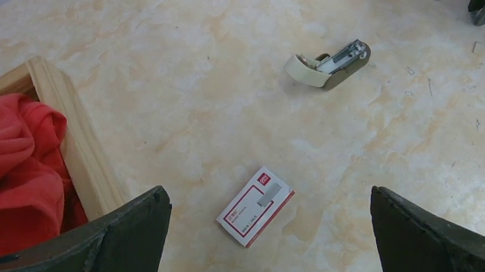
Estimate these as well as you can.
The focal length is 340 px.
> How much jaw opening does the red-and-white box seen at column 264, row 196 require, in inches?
The red-and-white box seen at column 264, row 196: about 1.5 in.
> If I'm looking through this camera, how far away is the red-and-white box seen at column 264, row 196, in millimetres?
319 mm.
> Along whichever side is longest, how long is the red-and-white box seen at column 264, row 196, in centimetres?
Estimated 6.7 cm.
